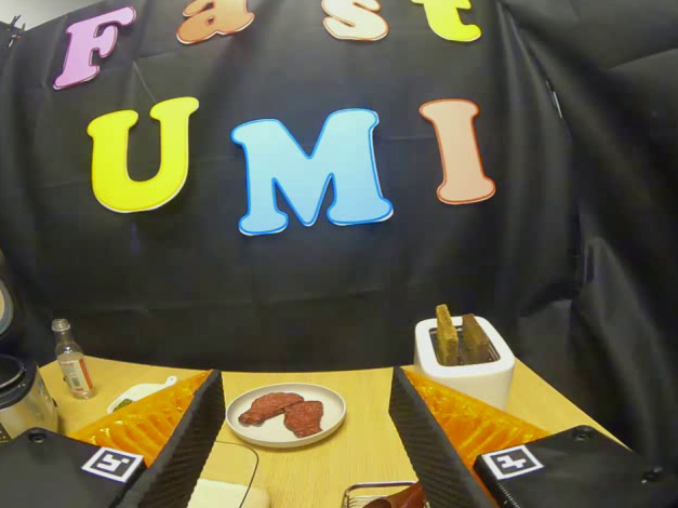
Prompt: Please report the distance between the lens and the surface at [379, 77]. Report lengths in cm. A rough figure will do.
Response: Approximately 79 centimeters.

Prompt: What's the distance from my viewpoint to the white toaster seen at [467, 363], in cm? A rough figure will do.
Response: Depth: 40 centimeters.

Prompt: Estimate the camera's range to the surface at [229, 382]. Report lengths in cm. A rough figure will do.
Response: 66 centimeters or so.

Prompt: Along the viewing direction, how far away is the small bottle seen at [75, 363], in cm? A rough figure will do.
Response: Approximately 50 centimeters.

Prompt: What's the 3D distance the surface at [189, 104] to the white toaster seen at [467, 363], in cm? A rough figure will do.
Response: Looks like 83 centimeters.

Prompt: How far is the surface at [520, 83] from where the picture was taken, in cm? A rough figure will do.
Response: Looks like 80 centimeters.

Prompt: Please tell me the depth of the surface at [204, 240] as seen from the camera. Report lengths in cm. A rough figure will do.
Response: It's about 75 centimeters away.

Prompt: Between the surface at [260, 70] and the small bottle seen at [75, 363], what's the distance, in cm? A rough figure will do.
Response: It comes to 88 centimeters.

